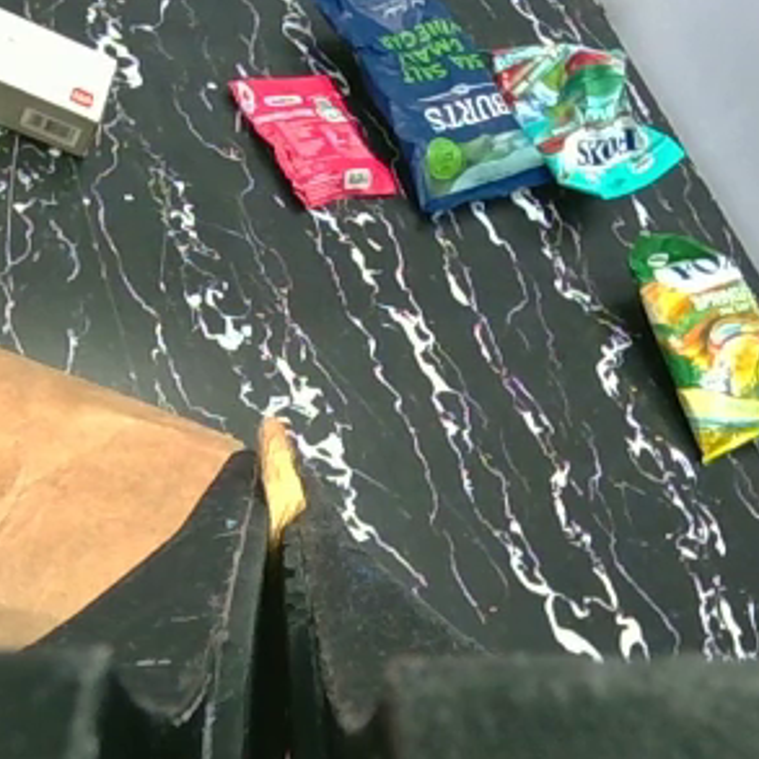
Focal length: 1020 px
Input: Suppose the image is mirrored across its vertical midline. Is the teal snack packet at (568, 91) then left or right of centre?
Output: left
Input: If you average the pixel positions of the small red packet at (301, 117) and the small blue packet at (470, 151), is the result to the right or left of the small red packet at (301, 117)?
Output: right
Input: Nudge the teal snack packet at (568, 91) a little leftward in the picture: are the small red packet at (301, 117) and the teal snack packet at (568, 91) then closer together or further apart?
Output: closer together
